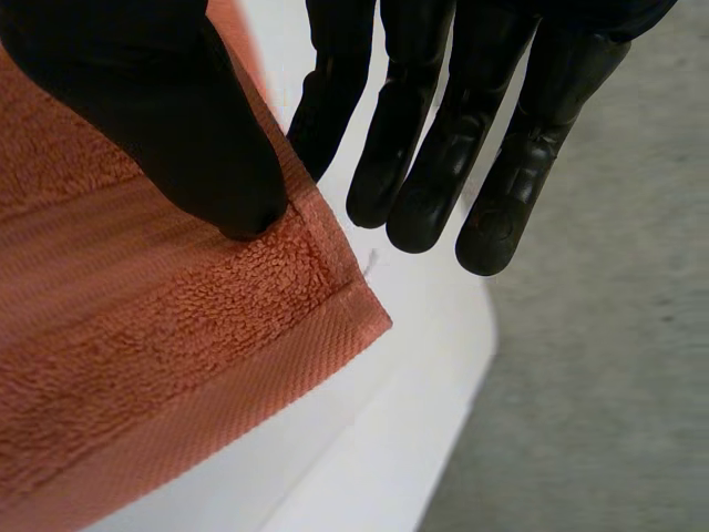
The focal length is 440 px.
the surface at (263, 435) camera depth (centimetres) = 24
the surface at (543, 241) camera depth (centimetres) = 57
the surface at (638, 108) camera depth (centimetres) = 48
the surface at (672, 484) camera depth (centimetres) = 58
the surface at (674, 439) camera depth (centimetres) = 57
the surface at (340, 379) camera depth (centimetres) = 31
